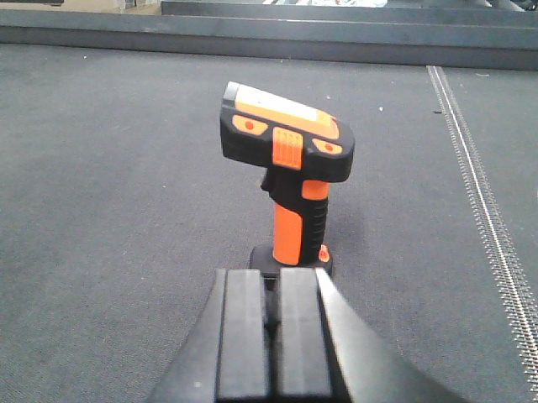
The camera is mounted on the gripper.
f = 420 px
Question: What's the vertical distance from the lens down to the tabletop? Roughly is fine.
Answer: 306 mm

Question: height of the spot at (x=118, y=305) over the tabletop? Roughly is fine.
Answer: 0 mm

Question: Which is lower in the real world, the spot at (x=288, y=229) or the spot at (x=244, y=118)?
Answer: the spot at (x=288, y=229)

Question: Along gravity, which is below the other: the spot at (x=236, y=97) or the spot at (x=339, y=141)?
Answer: the spot at (x=339, y=141)

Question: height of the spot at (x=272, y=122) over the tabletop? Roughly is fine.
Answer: 171 mm

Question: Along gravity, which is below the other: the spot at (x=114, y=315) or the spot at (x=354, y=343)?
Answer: the spot at (x=114, y=315)

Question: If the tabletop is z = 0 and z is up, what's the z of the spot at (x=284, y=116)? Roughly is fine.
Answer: 172 mm

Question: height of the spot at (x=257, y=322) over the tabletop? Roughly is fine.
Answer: 230 mm

